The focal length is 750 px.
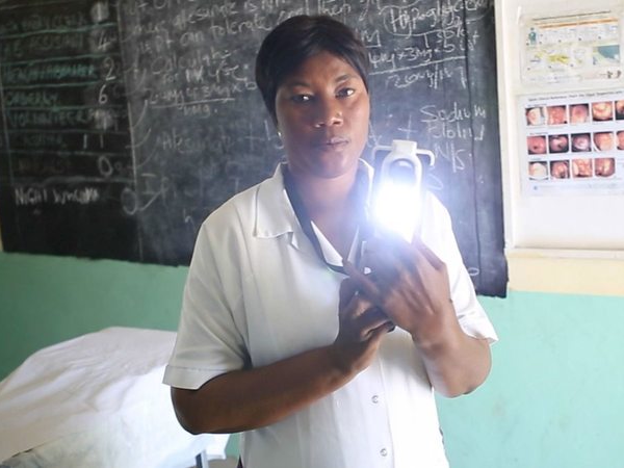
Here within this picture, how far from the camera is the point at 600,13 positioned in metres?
2.12

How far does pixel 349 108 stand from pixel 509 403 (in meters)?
1.65

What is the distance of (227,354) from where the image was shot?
1.09m

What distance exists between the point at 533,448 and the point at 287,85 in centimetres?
180

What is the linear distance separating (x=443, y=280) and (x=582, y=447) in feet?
5.44

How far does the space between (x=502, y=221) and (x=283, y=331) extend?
4.79 feet

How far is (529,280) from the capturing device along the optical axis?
2371 mm

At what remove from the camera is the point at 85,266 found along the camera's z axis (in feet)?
11.3

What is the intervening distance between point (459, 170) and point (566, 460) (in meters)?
0.98

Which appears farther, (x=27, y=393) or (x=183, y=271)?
(x=183, y=271)

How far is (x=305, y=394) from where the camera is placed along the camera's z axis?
103 cm

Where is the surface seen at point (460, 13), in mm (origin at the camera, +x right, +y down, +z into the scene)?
(458, -685, 2343)

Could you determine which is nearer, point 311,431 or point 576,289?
point 311,431

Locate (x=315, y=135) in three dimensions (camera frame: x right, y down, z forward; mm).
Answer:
(5, -144, 1095)

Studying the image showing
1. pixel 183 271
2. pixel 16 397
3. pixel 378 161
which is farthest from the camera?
pixel 183 271

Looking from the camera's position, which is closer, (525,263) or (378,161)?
(378,161)

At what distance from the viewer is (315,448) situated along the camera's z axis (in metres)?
1.09

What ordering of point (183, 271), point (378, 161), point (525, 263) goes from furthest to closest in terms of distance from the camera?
point (183, 271), point (525, 263), point (378, 161)

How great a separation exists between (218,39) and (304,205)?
186 centimetres

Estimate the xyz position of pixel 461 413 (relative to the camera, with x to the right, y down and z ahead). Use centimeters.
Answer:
(51, 61, 257)

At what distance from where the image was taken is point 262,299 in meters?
1.07

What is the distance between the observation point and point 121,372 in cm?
208

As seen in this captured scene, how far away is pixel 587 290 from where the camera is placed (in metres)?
2.28
